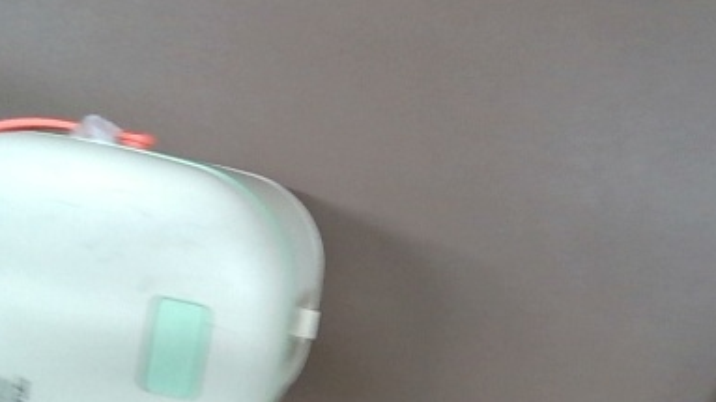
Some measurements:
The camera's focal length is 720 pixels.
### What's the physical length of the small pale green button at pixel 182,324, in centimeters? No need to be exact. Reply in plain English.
In the real world, the longest dimension of the small pale green button at pixel 182,324 is about 4 cm.

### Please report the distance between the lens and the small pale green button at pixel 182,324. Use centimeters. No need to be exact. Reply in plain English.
The small pale green button at pixel 182,324 lies at roughly 32 cm from the camera.

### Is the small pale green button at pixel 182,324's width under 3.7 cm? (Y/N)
Y.

